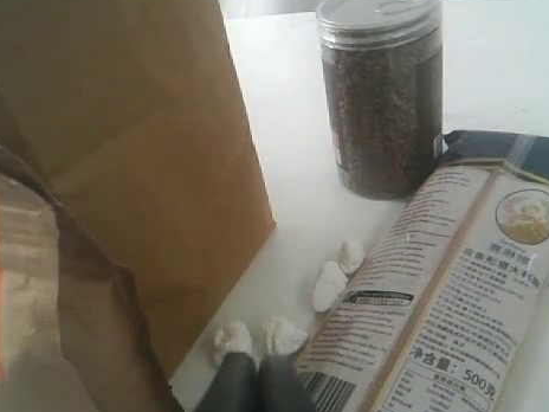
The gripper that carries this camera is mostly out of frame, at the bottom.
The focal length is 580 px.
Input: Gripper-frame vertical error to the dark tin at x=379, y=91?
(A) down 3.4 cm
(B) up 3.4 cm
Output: (B)
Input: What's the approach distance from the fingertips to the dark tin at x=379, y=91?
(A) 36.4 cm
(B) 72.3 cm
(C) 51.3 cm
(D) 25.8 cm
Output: (D)
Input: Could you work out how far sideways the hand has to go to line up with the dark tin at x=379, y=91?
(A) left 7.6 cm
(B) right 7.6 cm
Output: (B)
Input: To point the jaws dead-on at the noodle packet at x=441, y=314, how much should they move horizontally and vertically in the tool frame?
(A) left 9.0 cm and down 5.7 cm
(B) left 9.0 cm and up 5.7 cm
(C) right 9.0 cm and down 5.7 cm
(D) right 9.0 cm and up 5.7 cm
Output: (C)
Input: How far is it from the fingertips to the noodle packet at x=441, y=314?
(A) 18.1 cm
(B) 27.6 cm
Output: (A)
